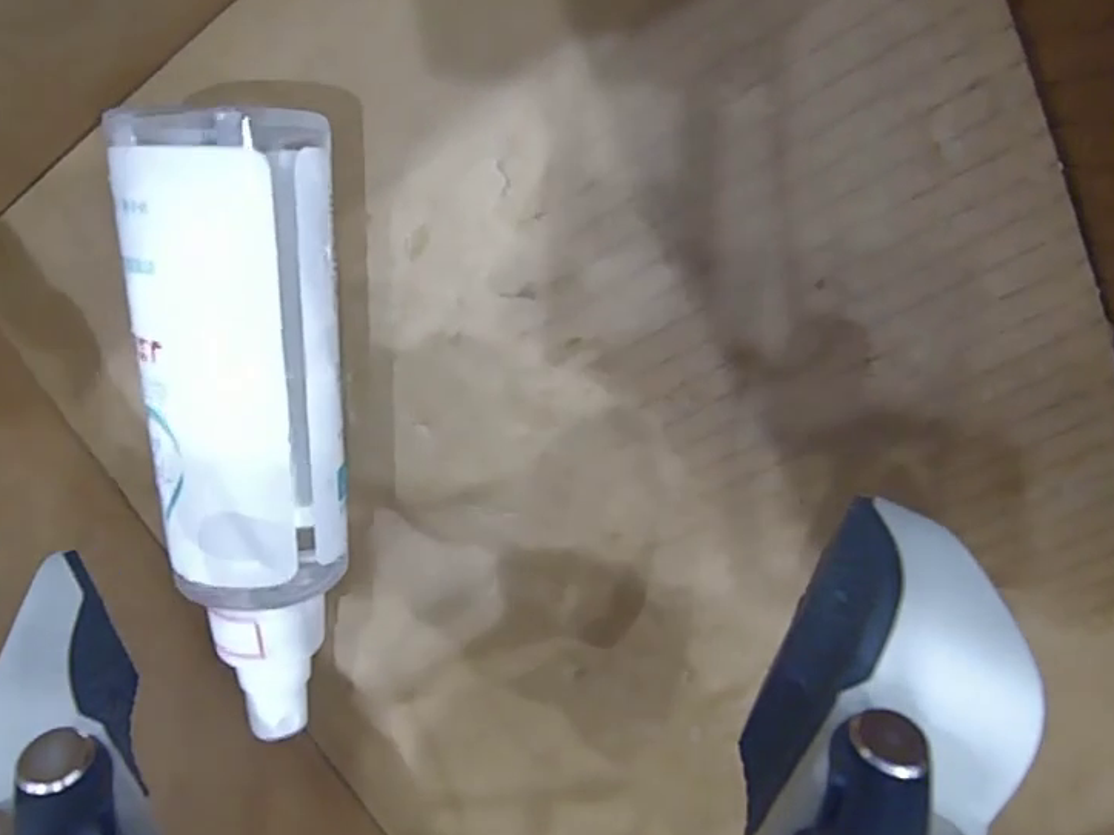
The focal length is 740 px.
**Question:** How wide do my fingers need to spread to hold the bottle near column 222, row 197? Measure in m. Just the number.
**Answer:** 0.039

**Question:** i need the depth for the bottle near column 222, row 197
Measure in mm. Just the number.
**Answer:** 127

